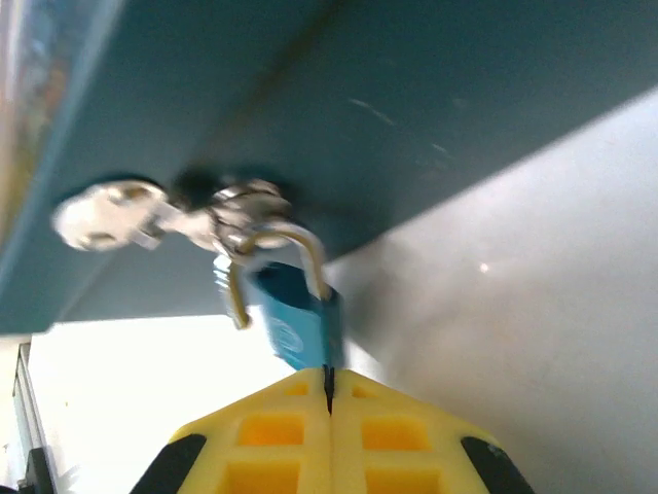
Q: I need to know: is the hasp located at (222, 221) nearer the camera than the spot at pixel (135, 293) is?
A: Yes
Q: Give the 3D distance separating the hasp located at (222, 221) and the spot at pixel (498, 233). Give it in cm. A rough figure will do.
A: 6cm
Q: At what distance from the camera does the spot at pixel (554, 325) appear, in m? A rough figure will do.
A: 0.07m
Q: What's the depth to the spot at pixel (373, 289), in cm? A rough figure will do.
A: 11cm
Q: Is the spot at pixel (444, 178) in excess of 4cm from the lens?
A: Yes
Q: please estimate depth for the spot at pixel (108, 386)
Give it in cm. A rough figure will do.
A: 26cm
